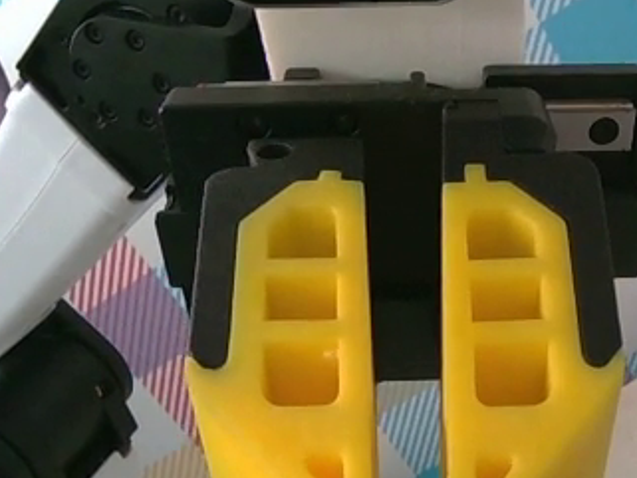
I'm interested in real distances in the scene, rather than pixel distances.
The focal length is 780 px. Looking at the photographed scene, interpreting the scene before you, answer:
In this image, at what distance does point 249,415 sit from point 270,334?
0.012m

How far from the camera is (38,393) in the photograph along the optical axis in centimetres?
40.6

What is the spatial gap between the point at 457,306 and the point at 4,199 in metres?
0.252

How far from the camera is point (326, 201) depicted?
12.5 cm

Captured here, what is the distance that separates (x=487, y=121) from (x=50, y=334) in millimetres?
339

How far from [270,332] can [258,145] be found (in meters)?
0.042

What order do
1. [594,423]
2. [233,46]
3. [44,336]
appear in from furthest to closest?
[44,336] → [233,46] → [594,423]

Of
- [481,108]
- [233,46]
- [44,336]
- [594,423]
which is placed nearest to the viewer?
[594,423]

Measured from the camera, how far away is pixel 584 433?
99 millimetres

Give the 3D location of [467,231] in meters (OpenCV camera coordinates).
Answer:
(0.023, -0.001, 0.120)

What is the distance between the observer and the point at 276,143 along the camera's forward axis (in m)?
0.140

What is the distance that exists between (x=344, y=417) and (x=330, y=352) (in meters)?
0.011

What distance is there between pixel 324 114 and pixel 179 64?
0.113m

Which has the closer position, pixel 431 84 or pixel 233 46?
pixel 431 84

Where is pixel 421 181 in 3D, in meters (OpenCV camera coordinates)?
(0.020, -0.011, 0.146)

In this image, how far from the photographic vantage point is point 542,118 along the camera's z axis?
13.5cm

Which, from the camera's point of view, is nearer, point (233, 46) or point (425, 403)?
point (233, 46)

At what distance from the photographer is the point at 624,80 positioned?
0.150m

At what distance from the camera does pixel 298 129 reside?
144 millimetres

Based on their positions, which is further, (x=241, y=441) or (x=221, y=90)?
(x=221, y=90)

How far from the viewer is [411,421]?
827 mm

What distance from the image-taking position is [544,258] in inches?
4.51

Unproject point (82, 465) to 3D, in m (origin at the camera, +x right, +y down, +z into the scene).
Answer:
(-0.123, 0.119, 0.423)
